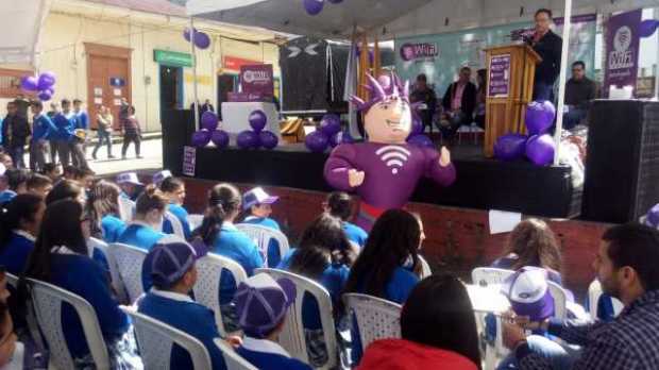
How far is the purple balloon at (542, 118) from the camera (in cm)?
506.2
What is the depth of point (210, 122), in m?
8.33
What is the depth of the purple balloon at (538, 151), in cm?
505.5
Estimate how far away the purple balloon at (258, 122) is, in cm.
773.4
